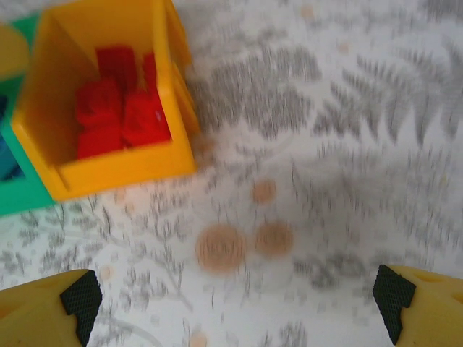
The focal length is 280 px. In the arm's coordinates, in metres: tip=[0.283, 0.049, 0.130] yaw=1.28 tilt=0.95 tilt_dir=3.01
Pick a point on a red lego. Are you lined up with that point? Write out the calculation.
Red lego: at (116, 59)
Spot straight below the gripper: (271, 302)
Gap right in the image ~ -0.136 m
Gap up in the image ~ 0.227 m
Image right, in the arm's axes = (cos(yaw), sin(yaw)) = (cos(1.28), sin(1.28)) = (0.287, 0.958)
Image up, in the arm's axes = (-sin(yaw), cos(yaw)) = (-0.958, 0.287)
Move = gap right * image right + gap up * image up = -0.136 * (0.287, 0.958) + 0.227 * (-0.958, 0.287) = (-0.256, -0.065) m
Target = tip + move = (0.283, 0.049) + (-0.256, -0.065) = (0.027, -0.016) m
Length of the move = sqrt((-0.256)**2 + (-0.065)**2) = 0.264 m
Lined up (within 0.02 m)? 0.264 >= 0.02, so no
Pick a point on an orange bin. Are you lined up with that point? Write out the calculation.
Orange bin: at (74, 28)
Spot straight below the gripper: (271, 302)
Gap right in the image ~ -0.166 m
Gap up in the image ~ 0.243 m
Image right, in the arm's axes = (cos(yaw), sin(yaw)) = (cos(1.28), sin(1.28)) = (0.287, 0.958)
Image up, in the arm's axes = (-sin(yaw), cos(yaw)) = (-0.958, 0.287)
Move = gap right * image right + gap up * image up = -0.166 * (0.287, 0.958) + 0.243 * (-0.958, 0.287) = (-0.280, -0.089) m
Target = tip + move = (0.283, 0.049) + (-0.280, -0.089) = (0.003, -0.040) m
Length of the move = sqrt((-0.280)**2 + (-0.089)**2) = 0.294 m
Lined up (within 0.02 m)? 0.294 >= 0.02, so no
